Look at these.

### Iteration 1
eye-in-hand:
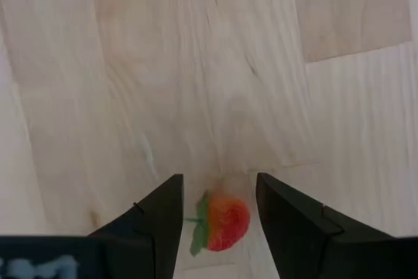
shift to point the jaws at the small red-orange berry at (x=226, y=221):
right: 0.2 inches, then down: 0.8 inches

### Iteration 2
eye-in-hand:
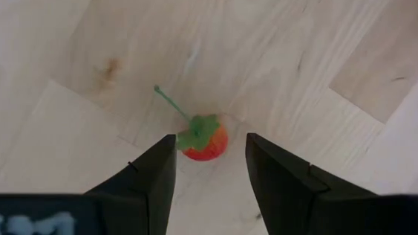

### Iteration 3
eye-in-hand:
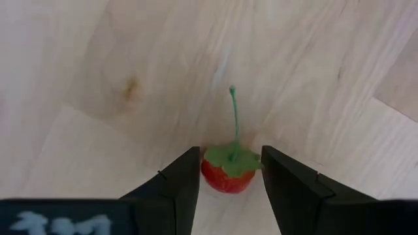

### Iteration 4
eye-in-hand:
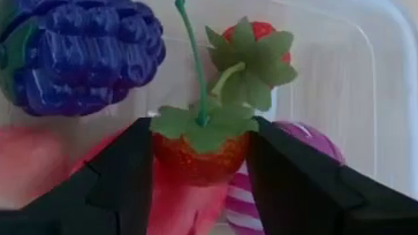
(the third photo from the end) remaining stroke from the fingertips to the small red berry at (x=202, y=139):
1.1 inches

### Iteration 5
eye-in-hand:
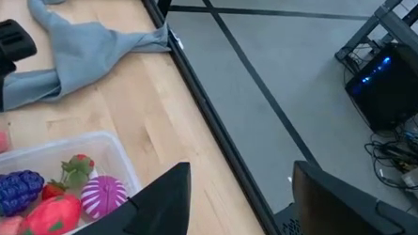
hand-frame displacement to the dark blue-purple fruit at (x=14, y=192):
left: 9.0 inches, then down: 5.3 inches, then forward: 7.5 inches
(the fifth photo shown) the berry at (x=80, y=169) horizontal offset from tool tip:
left: 7.1 inches
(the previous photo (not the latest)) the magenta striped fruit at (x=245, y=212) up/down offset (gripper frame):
down: 1.6 inches
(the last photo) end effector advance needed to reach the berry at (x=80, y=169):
9.9 inches
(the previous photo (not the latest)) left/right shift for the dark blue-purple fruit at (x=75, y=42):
left: 1.4 inches
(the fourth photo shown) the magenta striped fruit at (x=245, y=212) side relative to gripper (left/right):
right
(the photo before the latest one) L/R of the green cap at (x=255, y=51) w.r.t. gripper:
right
